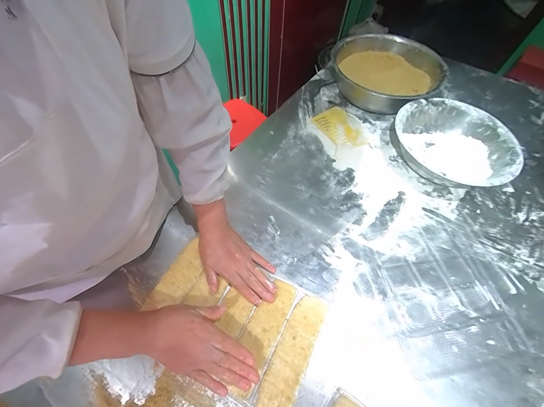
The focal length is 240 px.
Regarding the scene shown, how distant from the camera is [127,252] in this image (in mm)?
383

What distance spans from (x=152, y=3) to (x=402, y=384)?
597 mm

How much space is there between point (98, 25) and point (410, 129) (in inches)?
28.60

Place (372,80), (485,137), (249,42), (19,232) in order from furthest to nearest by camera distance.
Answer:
(249,42) > (372,80) > (485,137) > (19,232)

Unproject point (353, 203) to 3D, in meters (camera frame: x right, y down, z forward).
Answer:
(0.192, 0.000, 0.573)

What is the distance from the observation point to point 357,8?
1790 mm

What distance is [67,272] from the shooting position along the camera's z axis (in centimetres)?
29.9

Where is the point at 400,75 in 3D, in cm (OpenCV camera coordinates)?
(45.5, -45.6, 86.6)

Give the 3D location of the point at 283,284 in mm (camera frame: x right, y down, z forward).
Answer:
(21, 153, 462)

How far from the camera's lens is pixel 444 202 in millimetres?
584

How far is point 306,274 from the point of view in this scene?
1.593 ft

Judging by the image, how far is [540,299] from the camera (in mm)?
475

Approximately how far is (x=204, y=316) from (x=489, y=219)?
64.8 centimetres

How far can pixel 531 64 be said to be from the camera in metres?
1.326

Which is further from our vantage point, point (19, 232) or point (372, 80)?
point (372, 80)

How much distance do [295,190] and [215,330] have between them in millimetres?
345

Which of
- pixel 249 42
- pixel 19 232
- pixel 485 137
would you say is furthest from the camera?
pixel 249 42

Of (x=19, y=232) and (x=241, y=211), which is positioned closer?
(x=19, y=232)

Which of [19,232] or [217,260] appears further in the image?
[217,260]

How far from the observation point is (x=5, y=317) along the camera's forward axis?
0.251 metres

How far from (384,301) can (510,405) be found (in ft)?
0.750

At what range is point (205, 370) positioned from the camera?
35.3cm

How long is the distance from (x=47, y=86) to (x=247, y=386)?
40.8 centimetres
